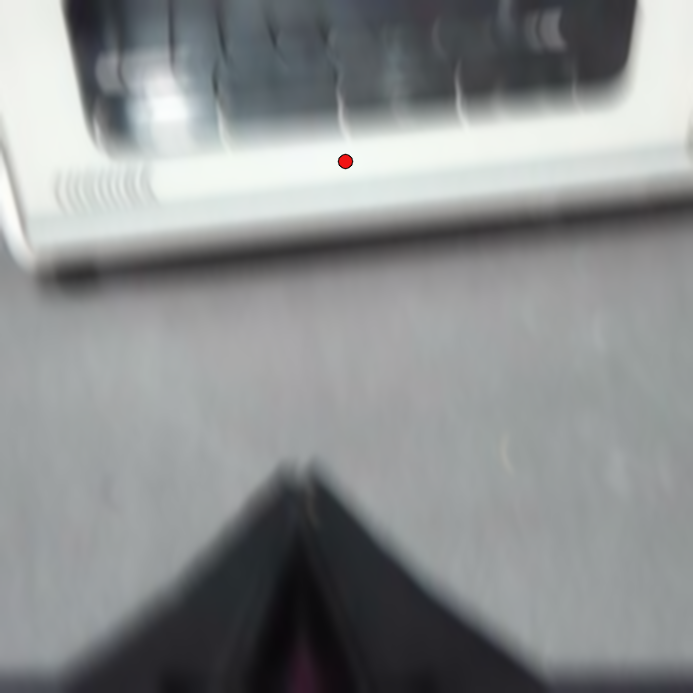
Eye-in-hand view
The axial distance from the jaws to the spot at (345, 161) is 281 millimetres.
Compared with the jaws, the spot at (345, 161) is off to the right.
